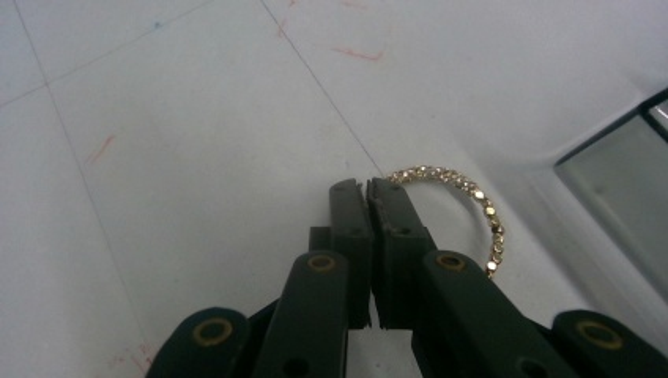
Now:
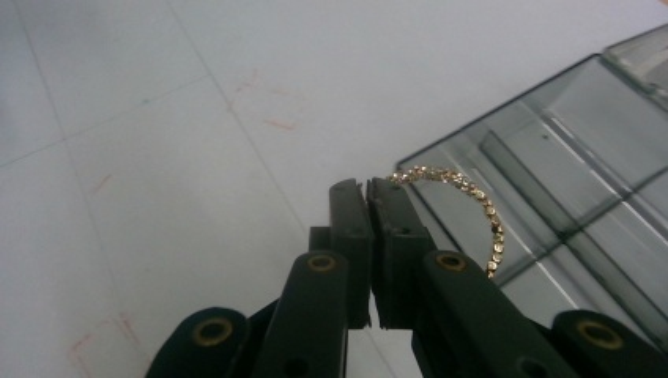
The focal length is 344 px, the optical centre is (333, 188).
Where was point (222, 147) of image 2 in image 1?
[275, 90]
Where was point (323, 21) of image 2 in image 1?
out of view
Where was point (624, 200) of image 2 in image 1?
out of view
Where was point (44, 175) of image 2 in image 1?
[22, 137]
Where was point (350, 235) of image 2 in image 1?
on the gripper
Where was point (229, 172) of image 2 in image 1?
[287, 128]
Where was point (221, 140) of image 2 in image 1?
[272, 80]
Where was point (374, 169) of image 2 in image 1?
[512, 120]
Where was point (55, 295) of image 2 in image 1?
[47, 315]
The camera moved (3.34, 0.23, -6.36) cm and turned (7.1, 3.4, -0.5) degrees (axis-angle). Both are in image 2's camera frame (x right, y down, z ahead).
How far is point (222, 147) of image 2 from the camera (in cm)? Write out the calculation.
In image 1: (275, 90)
Lens distortion: small
Without the rotation = (275, 90) rotated by (-7.1, -3.4, 0.5) degrees = (256, 133)
Shift in x = 256 − 222 = 34 px
Pixels from centre = 256 − 333 = -77 px
Depth = (focal length × move right − pixels from centre × move ahead) ÷ shift = (344 × 3.34 − (-77) × (-6.36)) ÷ 34 = (1148.96 − 489.72) ÷ 34 = 659.24 ÷ 34 = 19.4 cm
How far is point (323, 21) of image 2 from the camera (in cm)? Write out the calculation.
In image 1: out of view, so can't triangulate
Depth ≈ 23.6 cm
